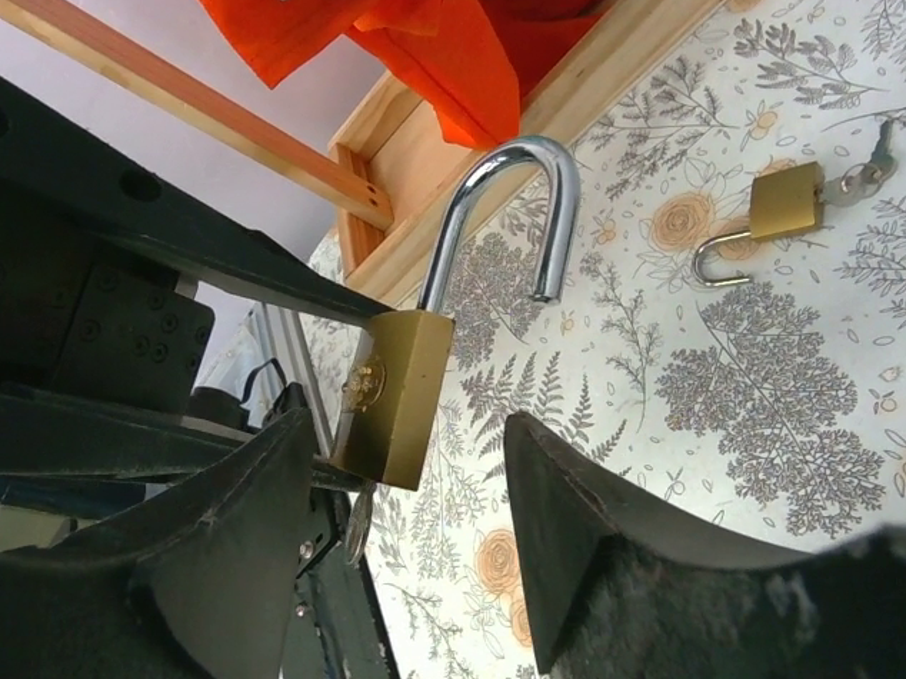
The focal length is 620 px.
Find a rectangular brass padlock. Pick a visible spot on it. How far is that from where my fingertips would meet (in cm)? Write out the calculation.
Where the fingertips would meet: pixel (408, 422), depth ≈ 14.9 cm
Rectangular brass padlock: pixel (395, 382), depth ≈ 14.1 cm
Ahead = object depth - fingertip depth = 14.1 - 14.9 = -0.8 cm
Right of the fingertips ≈ -0.3 cm
Down from the fingertips ≈ -1.0 cm
Total distance = sqrt(ahead^2 + right^2 + down^2) = sqrt((-0.8)^2 + (-0.3)^2 + (-1.0)^2) = 1.3 cm
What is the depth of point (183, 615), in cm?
6.3
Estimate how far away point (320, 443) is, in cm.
59.6
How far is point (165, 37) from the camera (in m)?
0.583
